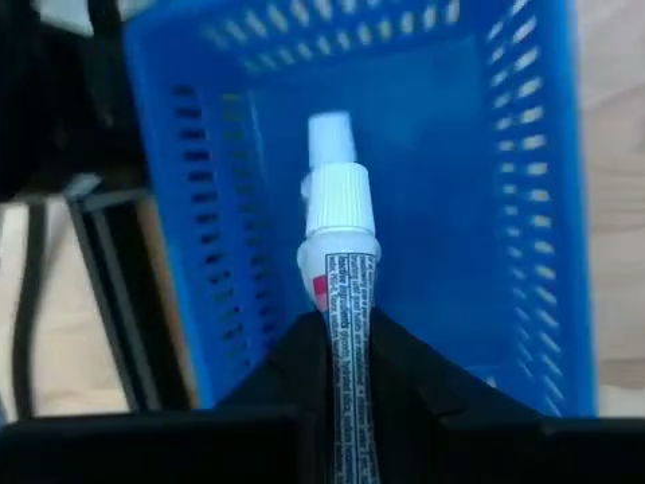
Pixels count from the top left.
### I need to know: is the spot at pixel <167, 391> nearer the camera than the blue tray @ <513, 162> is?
No.

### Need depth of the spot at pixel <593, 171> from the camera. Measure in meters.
Approximately 0.153 m.

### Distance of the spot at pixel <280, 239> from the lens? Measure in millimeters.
Approximately 182 mm.

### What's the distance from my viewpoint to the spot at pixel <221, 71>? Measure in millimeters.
Approximately 155 mm.

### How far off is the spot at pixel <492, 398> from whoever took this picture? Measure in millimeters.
Approximately 64 mm.

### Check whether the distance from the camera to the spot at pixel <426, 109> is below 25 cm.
Yes.

